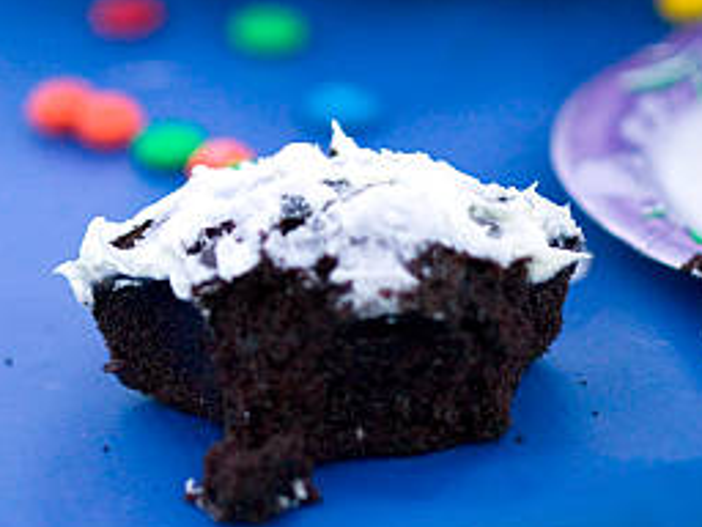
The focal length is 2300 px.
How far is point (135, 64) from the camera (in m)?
0.466
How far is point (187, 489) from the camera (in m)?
0.338
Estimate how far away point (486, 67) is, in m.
0.446
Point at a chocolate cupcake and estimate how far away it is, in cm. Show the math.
Position in the image: (330, 311)
Edges: (105, 338), (582, 267)
Span in the image = √((582 - 105)² + (338 - 267)²) = 482 px
Actual span ≈ 7.1 cm
Depth = focal length · actual span / span in the image = 2300 · 7.1 / 482 = 33.9 cm
